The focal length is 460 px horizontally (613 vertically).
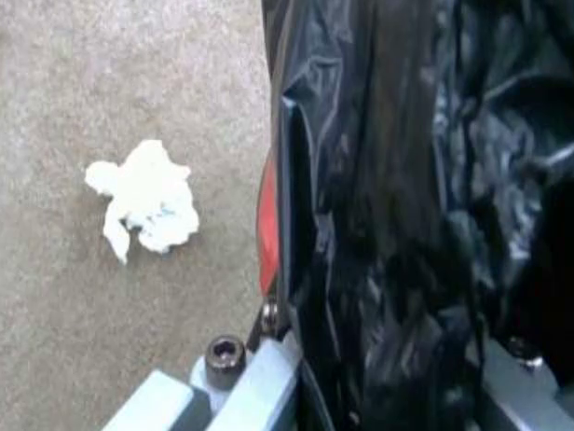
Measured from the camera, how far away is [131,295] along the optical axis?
37.1 cm

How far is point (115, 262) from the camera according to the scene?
0.38 meters

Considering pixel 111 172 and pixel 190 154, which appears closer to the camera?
pixel 111 172

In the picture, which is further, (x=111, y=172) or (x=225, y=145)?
(x=225, y=145)

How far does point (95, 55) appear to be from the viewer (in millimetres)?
444

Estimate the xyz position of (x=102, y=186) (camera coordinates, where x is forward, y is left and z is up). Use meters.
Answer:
(0.375, 0.153, 0.019)

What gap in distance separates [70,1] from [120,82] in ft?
0.28

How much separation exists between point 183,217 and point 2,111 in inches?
6.58

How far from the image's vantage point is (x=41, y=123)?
1.298 ft

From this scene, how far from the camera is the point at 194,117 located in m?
0.47

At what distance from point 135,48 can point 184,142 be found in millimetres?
93

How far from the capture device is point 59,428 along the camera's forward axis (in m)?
0.32

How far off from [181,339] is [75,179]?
0.14 meters

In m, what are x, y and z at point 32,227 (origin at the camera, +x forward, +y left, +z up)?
(0.361, 0.203, -0.007)

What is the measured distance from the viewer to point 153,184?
15.27 inches

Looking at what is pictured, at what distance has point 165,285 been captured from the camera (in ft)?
1.26

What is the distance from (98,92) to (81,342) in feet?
0.60

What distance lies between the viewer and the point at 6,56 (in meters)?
0.41

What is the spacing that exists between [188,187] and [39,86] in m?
0.15

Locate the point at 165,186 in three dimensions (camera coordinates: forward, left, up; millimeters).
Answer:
(390, 105, 19)

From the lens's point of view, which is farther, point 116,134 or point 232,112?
point 232,112
